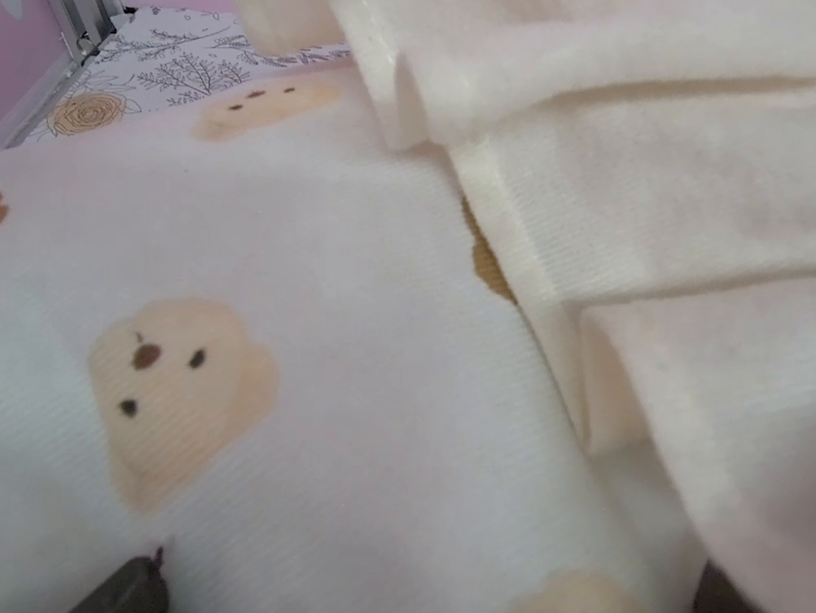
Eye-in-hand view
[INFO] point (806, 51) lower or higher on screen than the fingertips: Higher.
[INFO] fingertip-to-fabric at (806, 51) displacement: Right 7cm, up 8cm and forward 4cm.
